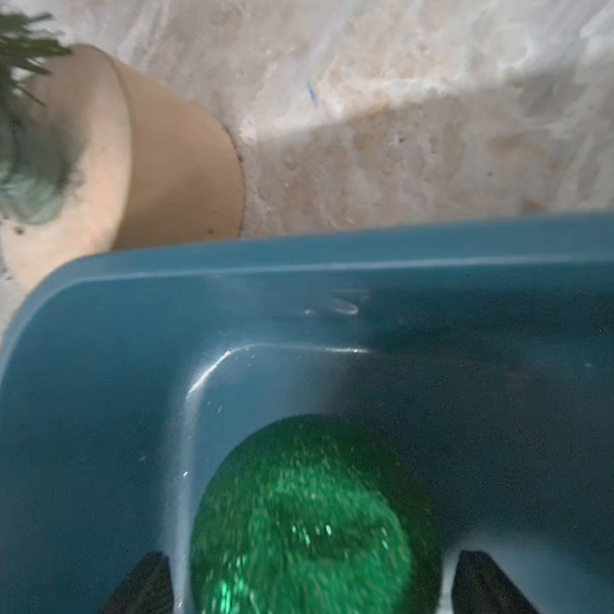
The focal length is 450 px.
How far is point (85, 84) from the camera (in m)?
0.136
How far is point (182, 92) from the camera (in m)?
0.186
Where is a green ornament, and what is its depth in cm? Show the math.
Pixel: (315, 534)
Edges: (190, 554), (440, 554)
Size in pixels = 440 − 190 = 250 px
Actual size ≈ 5.2 cm
Depth = focal length × actual size / size in pixels = 450 × 5.2 / 250 = 9.4 cm
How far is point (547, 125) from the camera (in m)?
0.115
